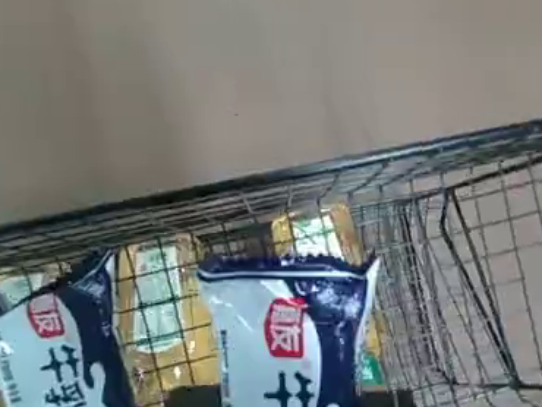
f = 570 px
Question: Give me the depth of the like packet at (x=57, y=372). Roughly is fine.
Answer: Roughly 20 centimetres

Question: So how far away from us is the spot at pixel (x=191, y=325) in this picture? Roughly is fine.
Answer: Roughly 35 centimetres

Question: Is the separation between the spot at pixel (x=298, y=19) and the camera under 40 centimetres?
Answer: No

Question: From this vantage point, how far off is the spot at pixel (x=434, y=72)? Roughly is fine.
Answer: Roughly 58 centimetres

